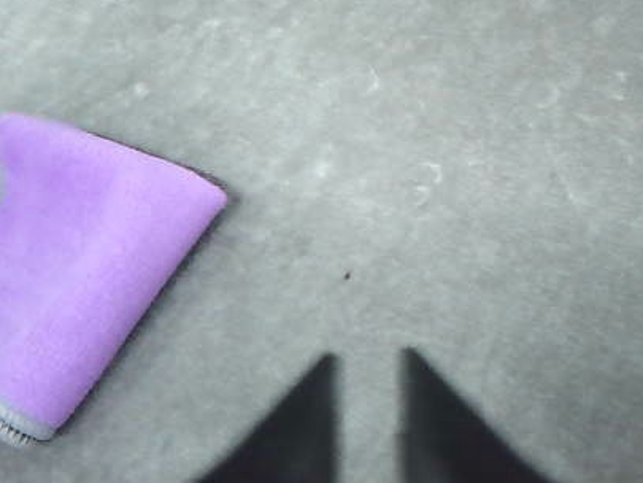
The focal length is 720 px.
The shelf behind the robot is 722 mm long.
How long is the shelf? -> 722 mm long.
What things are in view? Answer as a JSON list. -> ["purple cloth", "grey surface", "black gripper fingers"]
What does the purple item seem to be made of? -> It seems to be made of soft fabric.
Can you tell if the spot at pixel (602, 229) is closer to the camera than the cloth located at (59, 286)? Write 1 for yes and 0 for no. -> 1
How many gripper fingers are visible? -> Two gripper fingers are visible.
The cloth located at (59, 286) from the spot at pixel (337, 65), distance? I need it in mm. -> 163 millimeters
